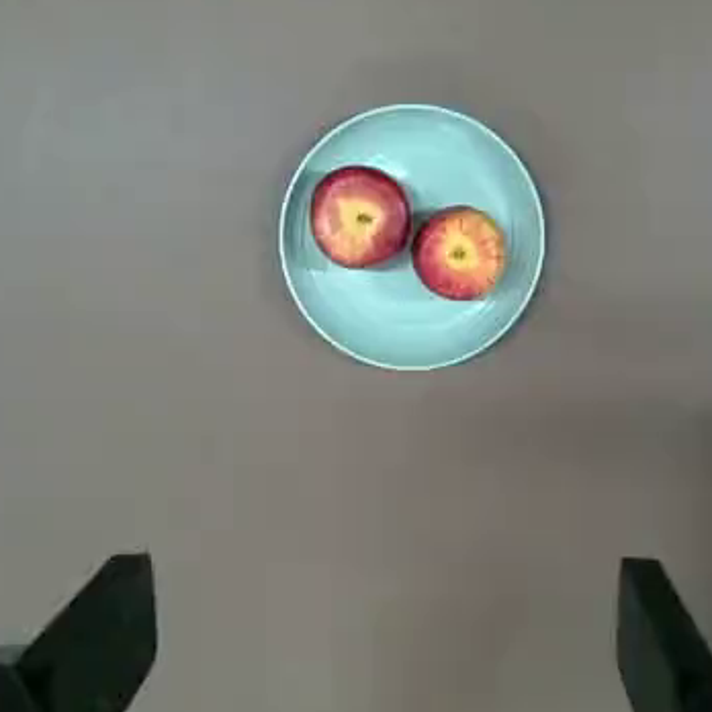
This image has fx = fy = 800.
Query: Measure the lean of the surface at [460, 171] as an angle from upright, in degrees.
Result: ~83 degrees
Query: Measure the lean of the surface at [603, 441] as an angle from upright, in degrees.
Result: ~90 degrees
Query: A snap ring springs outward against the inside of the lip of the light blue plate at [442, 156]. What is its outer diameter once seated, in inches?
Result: ~7.3 in
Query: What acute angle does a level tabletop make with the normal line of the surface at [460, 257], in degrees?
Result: ~87 degrees
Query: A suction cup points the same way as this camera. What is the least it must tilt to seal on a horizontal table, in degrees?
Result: ~11 degrees
